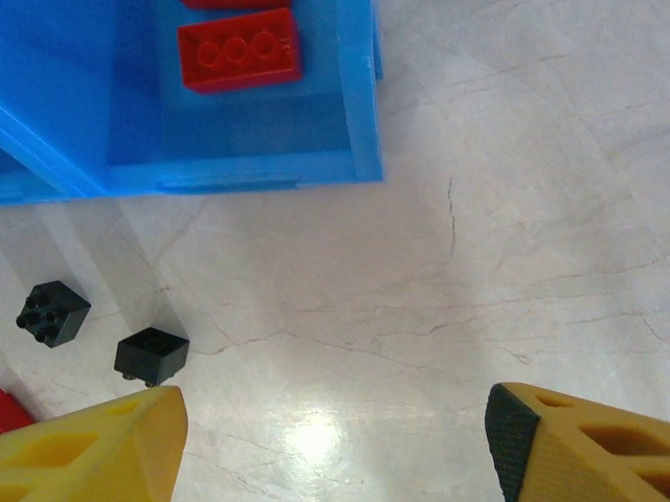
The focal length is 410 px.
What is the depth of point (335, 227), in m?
0.247
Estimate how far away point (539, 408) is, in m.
0.076
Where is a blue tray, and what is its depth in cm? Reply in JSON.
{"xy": [101, 120], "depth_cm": 20.3}
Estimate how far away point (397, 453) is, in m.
0.257
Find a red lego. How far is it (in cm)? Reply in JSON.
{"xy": [245, 51], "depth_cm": 21.8}
